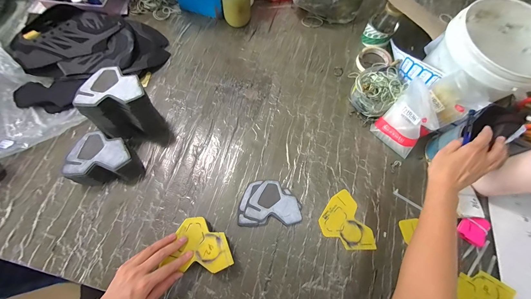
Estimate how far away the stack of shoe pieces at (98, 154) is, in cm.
48.7
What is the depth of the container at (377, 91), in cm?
58.0
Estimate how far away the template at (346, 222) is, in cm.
50.0
